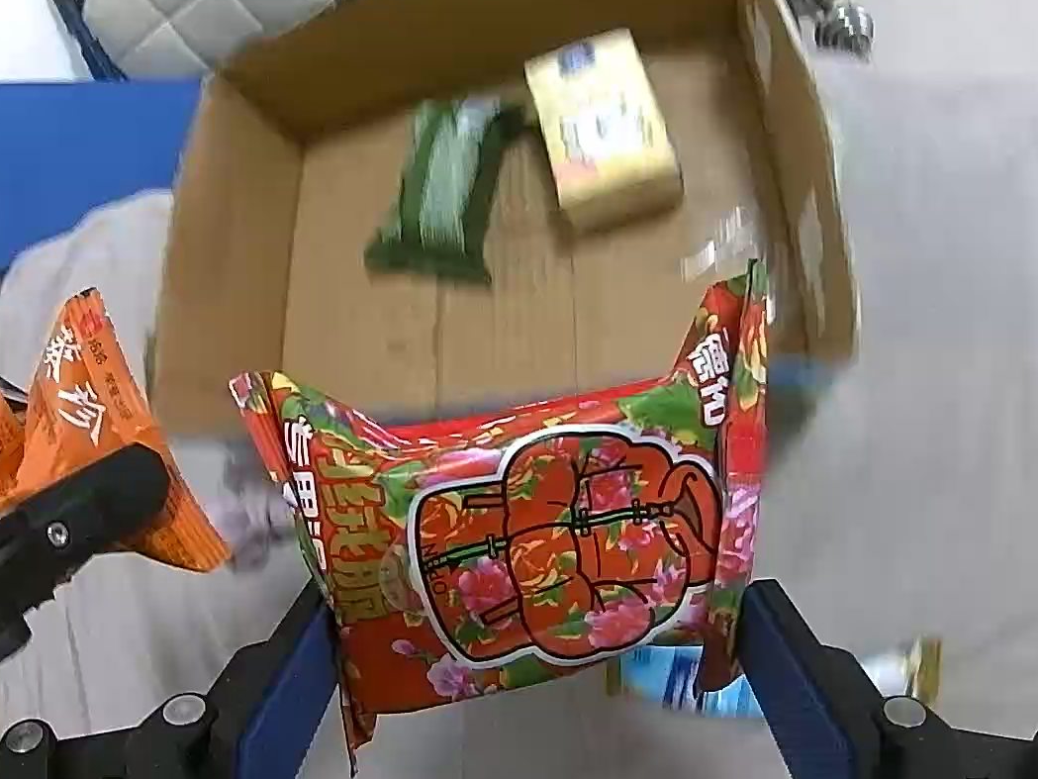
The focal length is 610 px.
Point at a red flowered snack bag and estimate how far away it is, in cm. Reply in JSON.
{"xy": [511, 548], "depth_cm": 10.0}
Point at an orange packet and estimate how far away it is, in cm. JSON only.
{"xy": [82, 410], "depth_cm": 11.9}
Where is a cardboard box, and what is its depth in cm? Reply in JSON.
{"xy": [297, 142], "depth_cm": 39.2}
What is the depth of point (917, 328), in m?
0.268
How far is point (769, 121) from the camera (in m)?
0.279
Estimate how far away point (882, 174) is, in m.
0.282
